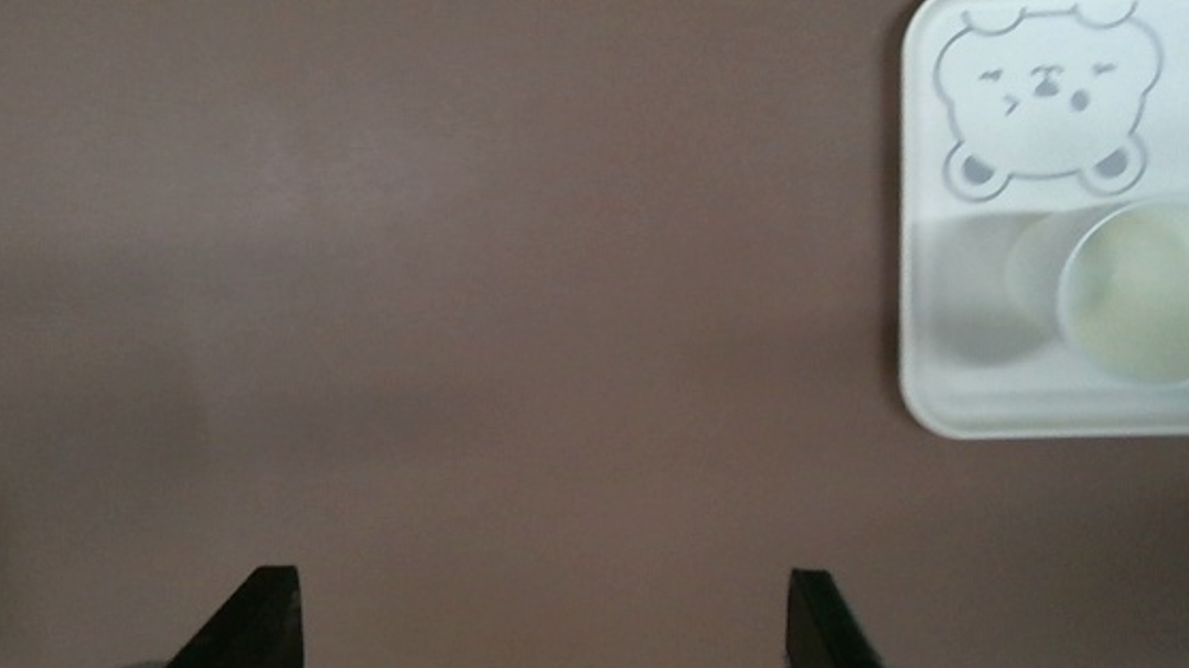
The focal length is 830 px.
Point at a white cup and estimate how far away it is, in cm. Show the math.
Pixel: (1151, 287)
Endpoints: (1135, 203), (1135, 380)
Span in the image = 380 - 203 = 177 px
Actual span ≈ 8.5 cm
Distance from the camera = focal length * actual span / span in the image = 830 * 8.5 / 177 = 39.9 cm
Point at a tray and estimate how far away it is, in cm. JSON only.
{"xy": [1085, 88], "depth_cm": 39.0}
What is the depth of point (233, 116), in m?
0.43
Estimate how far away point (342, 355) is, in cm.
45.0
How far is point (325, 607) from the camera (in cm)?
47.6
